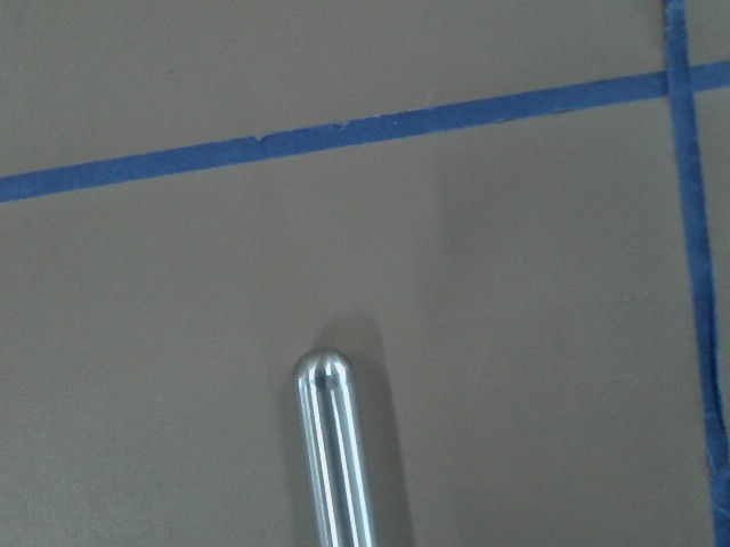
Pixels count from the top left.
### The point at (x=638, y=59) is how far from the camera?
8.1 inches

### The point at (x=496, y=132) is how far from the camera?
8.2 inches

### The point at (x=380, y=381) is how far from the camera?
8.6 inches

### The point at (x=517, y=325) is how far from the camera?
8.5 inches

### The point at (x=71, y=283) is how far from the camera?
8.5 inches

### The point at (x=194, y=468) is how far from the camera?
8.8 inches

